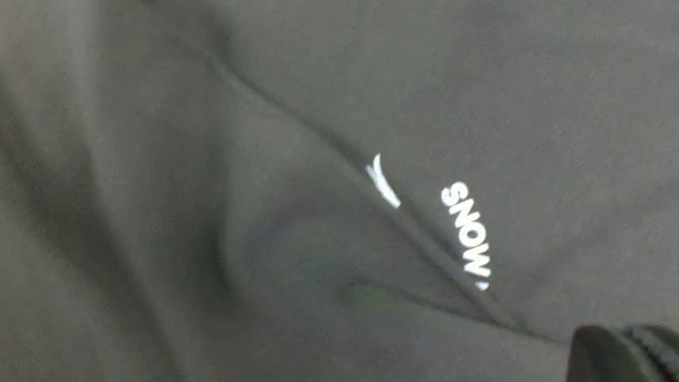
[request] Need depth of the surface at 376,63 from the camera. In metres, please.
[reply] Roughly 0.222 m.
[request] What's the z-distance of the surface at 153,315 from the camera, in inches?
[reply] 9.6 in from the camera.
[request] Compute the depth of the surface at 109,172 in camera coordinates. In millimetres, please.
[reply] Depth: 236 mm.
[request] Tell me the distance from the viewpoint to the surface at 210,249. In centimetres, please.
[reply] Estimated at 23.8 cm.
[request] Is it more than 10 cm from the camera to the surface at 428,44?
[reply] Yes.
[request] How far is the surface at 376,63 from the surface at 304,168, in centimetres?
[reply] Approximately 4.0 cm.
